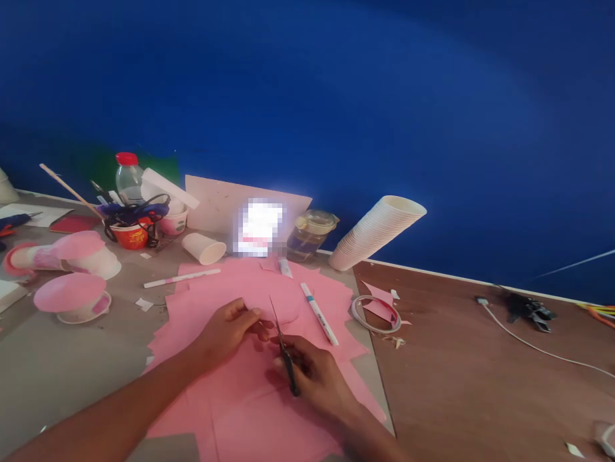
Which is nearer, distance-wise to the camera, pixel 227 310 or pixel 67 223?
pixel 227 310

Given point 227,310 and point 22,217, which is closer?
point 227,310

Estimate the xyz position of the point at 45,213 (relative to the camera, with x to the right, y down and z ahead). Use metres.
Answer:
(-0.599, -0.056, 0.349)

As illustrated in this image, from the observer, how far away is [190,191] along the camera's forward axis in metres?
0.406

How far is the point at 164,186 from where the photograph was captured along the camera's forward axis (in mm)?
348

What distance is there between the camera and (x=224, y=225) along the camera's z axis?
47.2cm

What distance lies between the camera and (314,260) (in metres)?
0.532

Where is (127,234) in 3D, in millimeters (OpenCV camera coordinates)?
(-336, 8, 330)

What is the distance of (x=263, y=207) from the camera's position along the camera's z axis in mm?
432

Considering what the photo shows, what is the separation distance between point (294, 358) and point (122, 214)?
0.400 m

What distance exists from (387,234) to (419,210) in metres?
0.068

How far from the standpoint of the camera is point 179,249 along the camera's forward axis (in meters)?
0.412

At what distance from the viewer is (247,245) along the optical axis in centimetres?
43.2

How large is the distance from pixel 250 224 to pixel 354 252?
0.221m

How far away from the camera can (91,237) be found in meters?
0.251

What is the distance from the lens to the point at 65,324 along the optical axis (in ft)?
0.756

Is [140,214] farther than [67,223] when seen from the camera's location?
No

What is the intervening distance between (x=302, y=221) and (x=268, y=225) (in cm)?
7.6

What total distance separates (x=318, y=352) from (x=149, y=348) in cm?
23.3

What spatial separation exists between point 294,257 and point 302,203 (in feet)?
0.566

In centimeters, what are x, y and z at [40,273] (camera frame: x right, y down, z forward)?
(-45.9, 10.0, 26.3)
